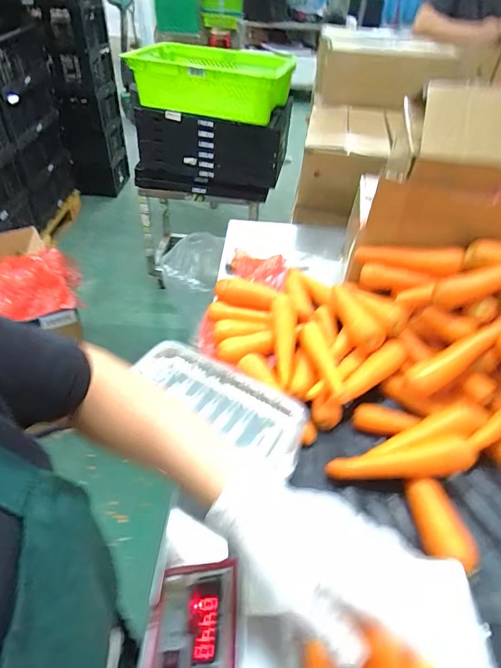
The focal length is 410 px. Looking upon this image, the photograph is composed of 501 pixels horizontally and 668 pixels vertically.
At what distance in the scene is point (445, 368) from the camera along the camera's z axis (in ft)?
2.179

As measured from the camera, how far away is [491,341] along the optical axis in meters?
0.658

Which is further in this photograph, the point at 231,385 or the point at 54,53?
the point at 54,53

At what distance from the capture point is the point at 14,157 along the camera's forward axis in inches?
76.07

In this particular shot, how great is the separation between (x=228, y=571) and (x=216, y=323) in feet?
1.423

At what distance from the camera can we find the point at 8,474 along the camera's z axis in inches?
9.61

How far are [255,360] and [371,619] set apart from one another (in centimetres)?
43.5

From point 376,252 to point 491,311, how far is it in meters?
0.225

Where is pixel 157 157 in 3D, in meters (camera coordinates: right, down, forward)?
(-0.381, -0.724, 1.680)

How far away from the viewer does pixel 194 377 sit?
1.912ft

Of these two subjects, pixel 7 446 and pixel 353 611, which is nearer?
pixel 7 446

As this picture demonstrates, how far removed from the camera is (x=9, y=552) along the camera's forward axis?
8.64 inches

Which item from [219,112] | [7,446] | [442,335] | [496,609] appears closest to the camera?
[7,446]

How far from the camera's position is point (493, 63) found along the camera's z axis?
1.652m

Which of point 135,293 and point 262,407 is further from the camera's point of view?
point 135,293

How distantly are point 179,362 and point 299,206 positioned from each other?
0.813 metres

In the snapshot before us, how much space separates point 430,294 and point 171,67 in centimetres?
133.5

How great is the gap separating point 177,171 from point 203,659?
1640 mm

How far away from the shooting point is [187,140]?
1605 mm

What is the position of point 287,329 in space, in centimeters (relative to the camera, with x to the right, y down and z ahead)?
(6.7, -0.9, 74.8)

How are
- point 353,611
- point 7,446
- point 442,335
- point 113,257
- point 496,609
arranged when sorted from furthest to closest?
1. point 113,257
2. point 442,335
3. point 496,609
4. point 353,611
5. point 7,446

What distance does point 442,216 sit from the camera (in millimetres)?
762

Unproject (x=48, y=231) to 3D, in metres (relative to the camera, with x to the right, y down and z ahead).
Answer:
(-1.151, -0.582, 2.329)
